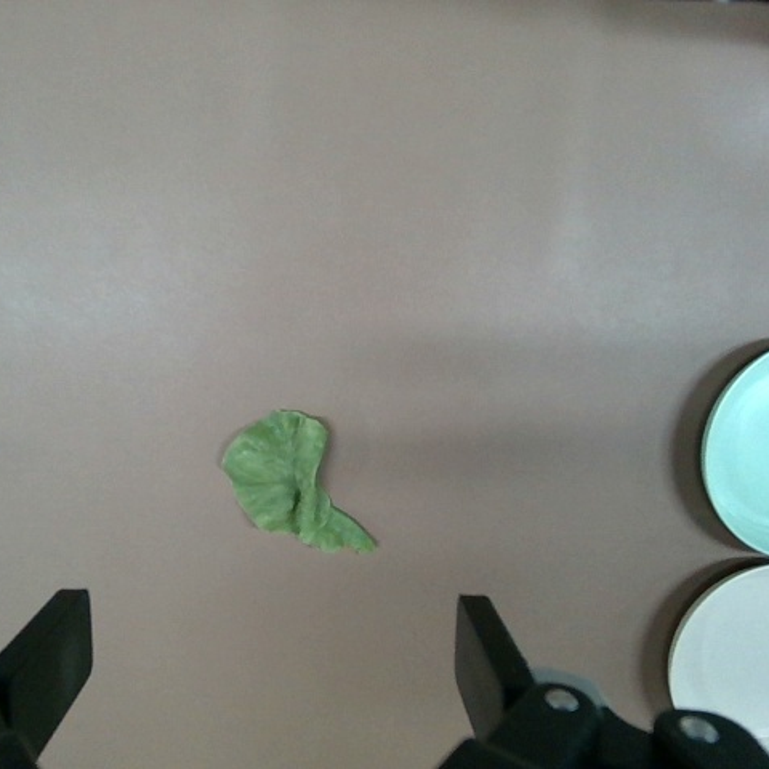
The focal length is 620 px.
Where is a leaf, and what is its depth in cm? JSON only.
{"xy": [271, 463], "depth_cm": 52.4}
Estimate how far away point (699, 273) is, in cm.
53.8
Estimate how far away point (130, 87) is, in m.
0.494
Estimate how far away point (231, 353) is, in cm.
52.2
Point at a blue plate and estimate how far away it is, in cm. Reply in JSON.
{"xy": [763, 436], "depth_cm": 55.0}
